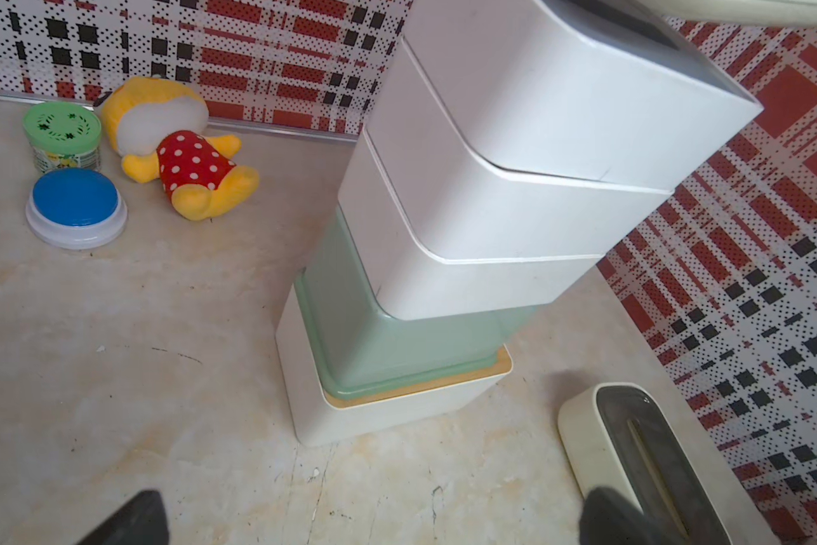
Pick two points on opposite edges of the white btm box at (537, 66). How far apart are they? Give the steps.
Real size ≈ 19.0 cm
Endpoints: (414, 3), (708, 155)
Size in pixels = √((708 − 414)² + (155 − 3)²) = 331 px
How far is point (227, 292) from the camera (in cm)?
47.4
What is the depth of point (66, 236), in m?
0.423
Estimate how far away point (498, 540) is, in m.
0.429
